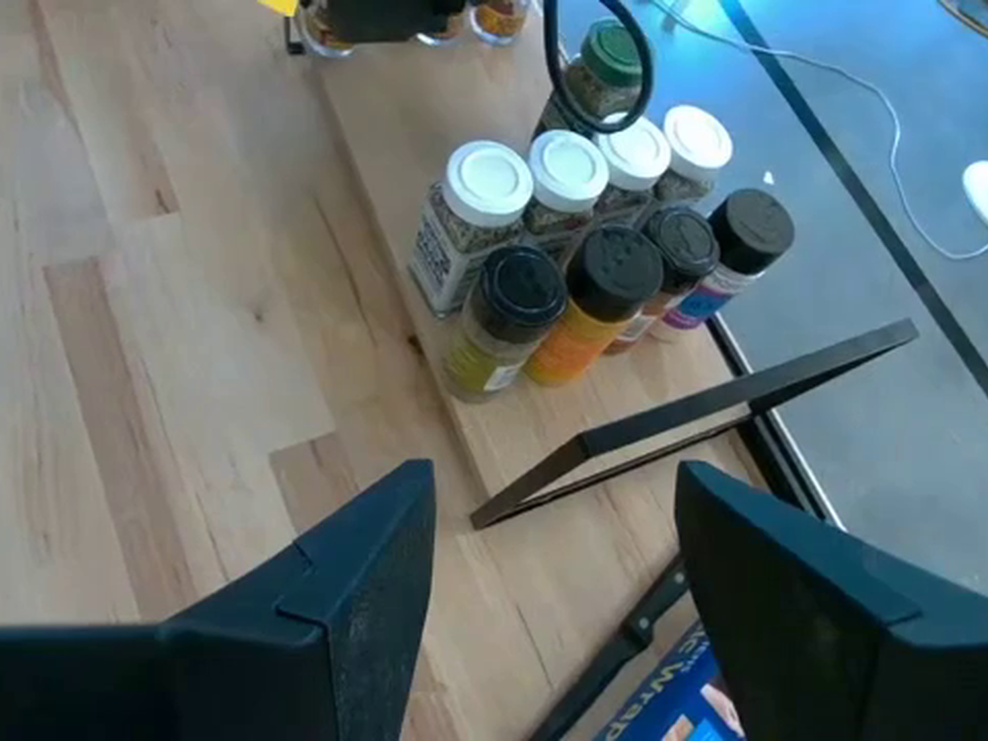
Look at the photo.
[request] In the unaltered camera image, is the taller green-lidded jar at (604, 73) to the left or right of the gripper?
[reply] right
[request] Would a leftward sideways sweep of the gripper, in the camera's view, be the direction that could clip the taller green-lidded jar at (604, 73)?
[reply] no
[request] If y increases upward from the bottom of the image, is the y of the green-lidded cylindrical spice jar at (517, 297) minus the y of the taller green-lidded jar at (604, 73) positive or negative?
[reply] negative
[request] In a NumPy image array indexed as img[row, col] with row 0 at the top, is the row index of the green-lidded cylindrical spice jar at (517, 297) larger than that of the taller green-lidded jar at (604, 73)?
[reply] yes
